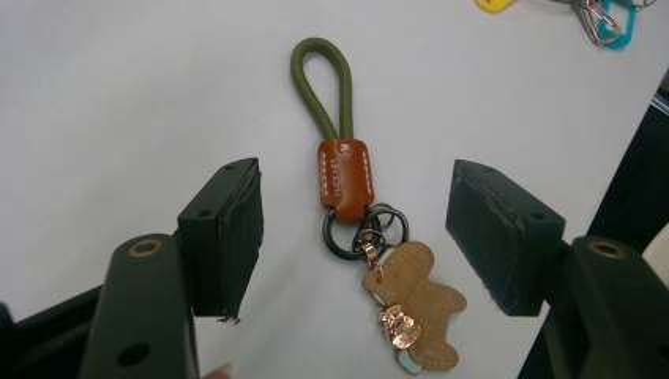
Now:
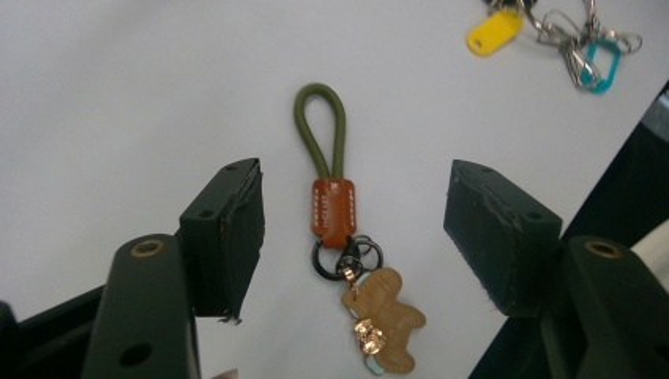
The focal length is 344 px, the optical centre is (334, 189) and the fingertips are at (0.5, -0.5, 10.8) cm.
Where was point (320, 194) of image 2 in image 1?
[328, 158]
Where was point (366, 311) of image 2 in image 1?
[394, 296]
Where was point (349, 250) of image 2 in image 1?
[367, 222]
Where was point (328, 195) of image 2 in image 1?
[339, 157]
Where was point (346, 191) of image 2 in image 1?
[359, 154]
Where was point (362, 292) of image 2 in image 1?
[387, 273]
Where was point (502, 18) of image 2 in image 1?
out of view
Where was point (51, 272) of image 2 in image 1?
out of view
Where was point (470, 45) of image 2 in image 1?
[479, 1]
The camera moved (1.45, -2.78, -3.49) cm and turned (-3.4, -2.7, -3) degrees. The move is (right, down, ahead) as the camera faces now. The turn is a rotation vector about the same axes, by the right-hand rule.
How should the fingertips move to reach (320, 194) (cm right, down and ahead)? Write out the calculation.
Same point in image 1: (328, 158)
Lens distortion: small
Without the rotation = (328, 158) rotated by (3.4, 2.7, 3) degrees = (346, 137)
Shift in y = 137 − 194 = -57 px
Pixels from centre = 137 − 189 = -52 px
Depth = (focal length × move down − pixels from centre × move ahead) ÷ shift = (344 × (-2.78) − (-52) × (-3.49)) ÷ (-57) = (-956.32 − 181.48) ÷ (-57) = -1137.8 ÷ (-57) = 20.0 cm
Right of the camera = (x − centre x) × depth ÷ focal length = (320 − 334) × 20.0 ÷ 344 = -0.8 cm
Down from the camera = (y − centre y) × depth ÷ focal length = (194 − 189) × 20.0 ÷ 344 = 0.3 cm
From the fingertips = (right, down, depth) − fingertips = (-0.8, 0.3, 20.0) − (0.5, -0.5, 10.8) = (-1.3, 0.8, 9.2) cm
Between the fingers? no
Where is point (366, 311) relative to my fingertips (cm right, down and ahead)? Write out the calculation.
Same point in image 1: (394, 296)
Lens distortion: small
Without the rotation = (394, 296) rotated by (3.4, 2.7, 3) degrees = (405, 278)
Shift in x = 405 − 366 = 39 px
Pixels from centre = 405 − 334 = 71 px
Depth = (focal length × move right − pixels from centre × move ahead) ÷ shift = (344 × 1.45 − 71 × (-3.49)) ÷ 39 = (498.8 − (-247.79)) ÷ 39 = 746.59 ÷ 39 = 19.1 cm
Right of the camera = (x − centre x) × depth ÷ focal length = (366 − 334) × 19.1 ÷ 344 = 1.8 cm
Down from the camera = (y − centre y) × depth ÷ focal length = (311 − 189) × 19.1 ÷ 344 = 6.8 cm
From the fingertips = (right, down, depth) − fingertips = (1.8, 6.8, 19.1) − (0.5, -0.5, 10.8) = (1.3, 7.3, 8.3) cm
Between the fingers? no
